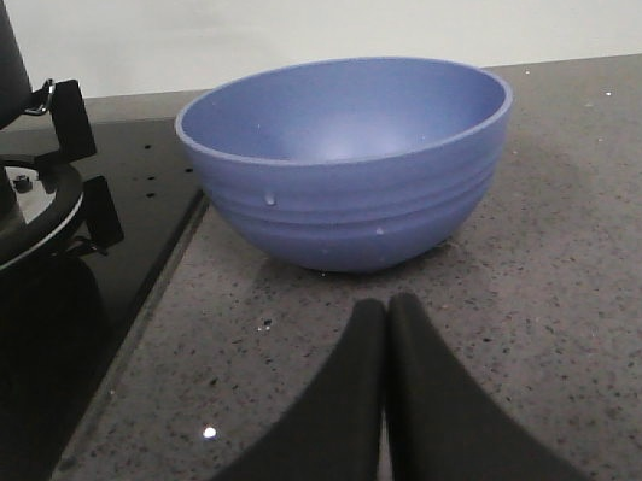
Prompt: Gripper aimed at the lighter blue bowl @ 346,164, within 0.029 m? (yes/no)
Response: yes

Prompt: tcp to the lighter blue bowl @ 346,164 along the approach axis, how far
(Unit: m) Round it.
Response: 0.09 m

